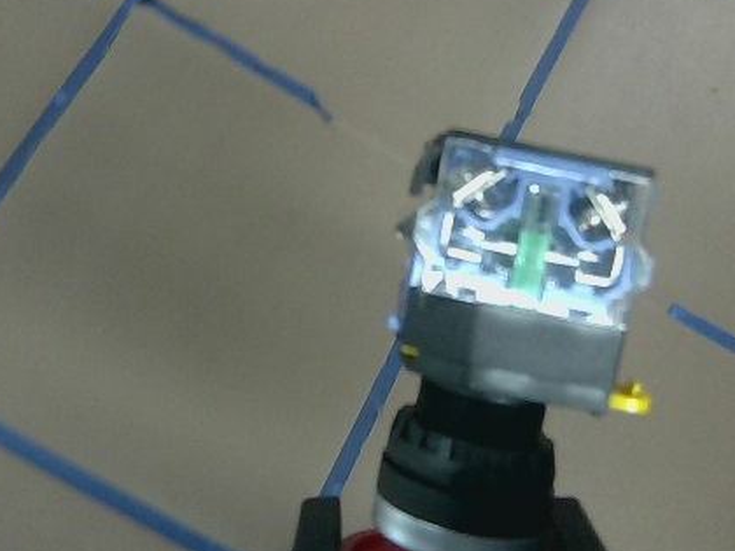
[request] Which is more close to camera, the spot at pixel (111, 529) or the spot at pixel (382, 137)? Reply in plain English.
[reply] That would be the spot at pixel (111, 529).
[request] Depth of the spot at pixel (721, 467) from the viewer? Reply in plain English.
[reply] Its depth is about 0.477 m.
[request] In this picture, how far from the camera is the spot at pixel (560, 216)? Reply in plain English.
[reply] Close to 0.116 m.
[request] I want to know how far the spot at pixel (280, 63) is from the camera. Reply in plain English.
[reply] Its depth is about 0.497 m.
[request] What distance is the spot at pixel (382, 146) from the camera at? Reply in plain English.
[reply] Depth: 0.495 m.
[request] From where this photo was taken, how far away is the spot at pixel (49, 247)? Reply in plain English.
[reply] 0.447 m.
